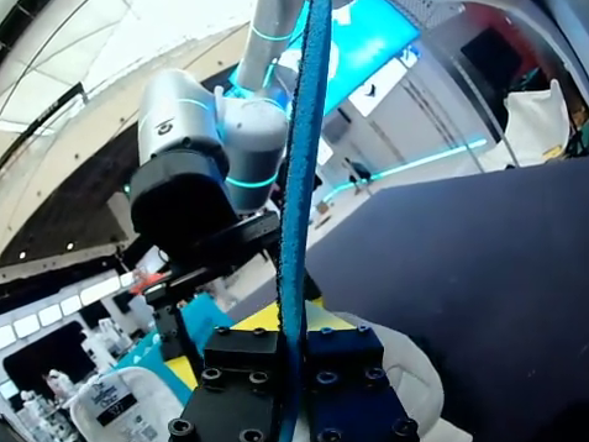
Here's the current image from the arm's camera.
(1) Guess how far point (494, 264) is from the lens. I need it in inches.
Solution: About 8.3 inches from the camera.
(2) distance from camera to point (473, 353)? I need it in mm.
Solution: Around 152 millimetres.
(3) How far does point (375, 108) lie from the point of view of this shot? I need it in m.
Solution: Somewhere near 3.975 metres.
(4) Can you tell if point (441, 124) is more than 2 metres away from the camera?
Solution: yes
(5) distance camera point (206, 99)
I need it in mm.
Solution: Maybe 283 millimetres.
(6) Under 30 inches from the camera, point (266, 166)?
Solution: yes
